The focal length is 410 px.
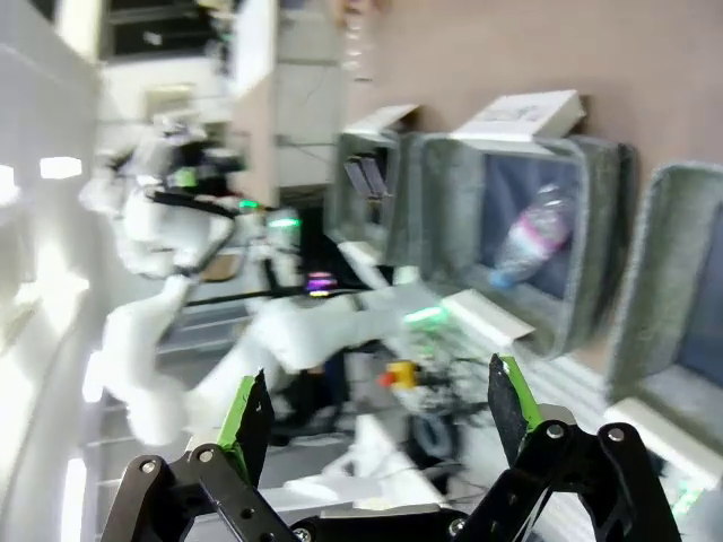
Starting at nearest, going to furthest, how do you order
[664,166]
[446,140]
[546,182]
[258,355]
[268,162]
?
[664,166] → [546,182] → [446,140] → [258,355] → [268,162]

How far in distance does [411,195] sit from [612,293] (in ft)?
1.102

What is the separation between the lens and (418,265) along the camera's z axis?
600 millimetres

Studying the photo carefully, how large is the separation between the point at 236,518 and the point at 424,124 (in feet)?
2.271

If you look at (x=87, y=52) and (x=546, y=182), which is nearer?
(x=546, y=182)

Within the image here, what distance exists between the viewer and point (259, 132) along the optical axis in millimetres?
1886

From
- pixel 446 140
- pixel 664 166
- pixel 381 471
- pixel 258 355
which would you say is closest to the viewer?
pixel 664 166

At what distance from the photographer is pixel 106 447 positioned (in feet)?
9.310

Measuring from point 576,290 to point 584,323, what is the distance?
0.173ft

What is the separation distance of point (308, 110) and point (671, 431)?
201.6 cm

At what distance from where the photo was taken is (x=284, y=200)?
190.2 cm

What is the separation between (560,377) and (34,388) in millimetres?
3019

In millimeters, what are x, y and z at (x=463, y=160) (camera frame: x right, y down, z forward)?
(144, -166, 554)

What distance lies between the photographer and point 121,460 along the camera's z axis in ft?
9.119

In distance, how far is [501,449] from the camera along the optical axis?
80.4cm

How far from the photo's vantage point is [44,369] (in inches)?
92.66

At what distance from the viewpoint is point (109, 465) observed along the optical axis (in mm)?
2688

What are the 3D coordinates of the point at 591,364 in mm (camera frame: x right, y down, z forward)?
(274, 102, 433)

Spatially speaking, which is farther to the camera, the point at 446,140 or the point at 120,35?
the point at 120,35

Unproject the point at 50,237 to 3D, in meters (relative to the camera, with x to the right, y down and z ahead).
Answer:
(-2.694, -0.352, 2.841)

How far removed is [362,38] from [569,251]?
648mm

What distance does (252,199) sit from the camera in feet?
6.797

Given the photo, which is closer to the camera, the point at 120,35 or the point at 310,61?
the point at 310,61
